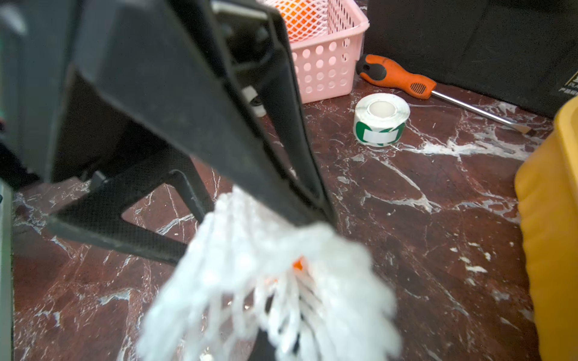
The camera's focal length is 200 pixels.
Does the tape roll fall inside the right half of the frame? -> Yes.
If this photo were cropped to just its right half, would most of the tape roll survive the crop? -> Yes.
